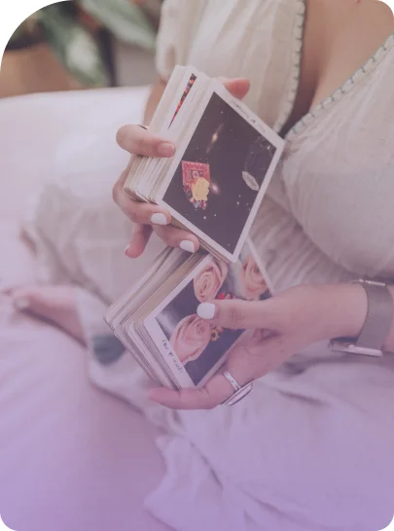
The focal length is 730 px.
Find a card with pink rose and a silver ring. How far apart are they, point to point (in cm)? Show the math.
Card with pink rose: at (195, 332), depth ≈ 52.1 cm
Silver ring: at (237, 389), depth ≈ 53.5 cm
Gap across the image ≈ 5.4 cm
Depth gap = 53.5 − 52.1 = 1.4 cm
Distance = √(gap across the image² + depth gap²) = √(5.4² + 1.4²) = 5.6 cm
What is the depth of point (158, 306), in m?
0.503
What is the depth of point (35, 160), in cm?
65.4
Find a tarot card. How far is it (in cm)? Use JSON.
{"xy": [221, 172], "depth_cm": 52.5}
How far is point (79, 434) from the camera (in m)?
0.525
